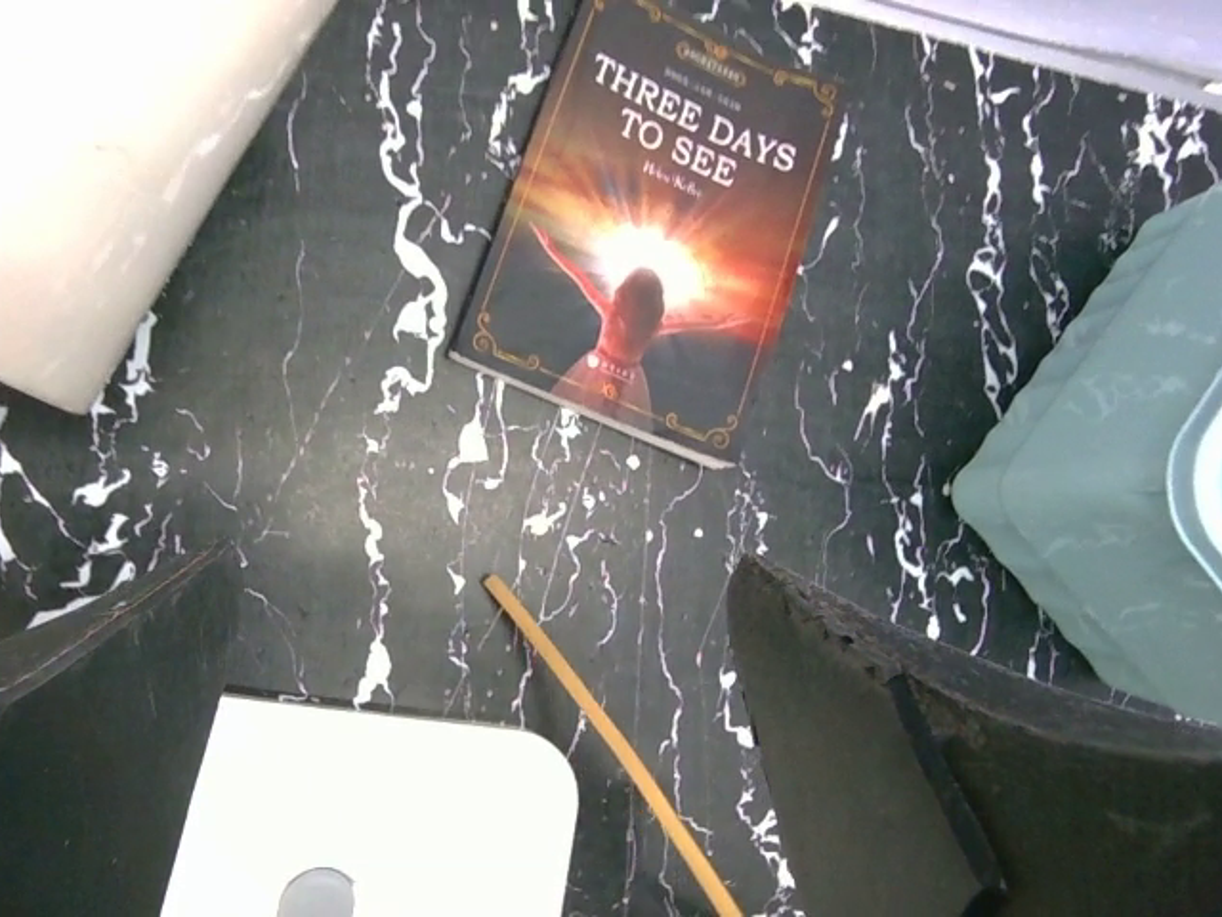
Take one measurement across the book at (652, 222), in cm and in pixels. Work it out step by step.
True size ≈ 14.4 cm
Endpoints: (519, 171), (794, 277)
Apparent size = √((794 − 519)² + (277 − 171)²) = 295 px
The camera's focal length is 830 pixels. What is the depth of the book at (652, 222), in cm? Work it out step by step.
Depth = focal length × true size / apparent size = 830 × 14.4 / 295 = 40.5 cm
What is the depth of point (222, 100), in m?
0.203
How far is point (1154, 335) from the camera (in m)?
0.393
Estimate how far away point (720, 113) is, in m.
0.409
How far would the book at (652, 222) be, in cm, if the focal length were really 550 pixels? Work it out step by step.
Depth = focal length × true size / apparent size = 550 × 14.4 / 295 = 26.8 cm
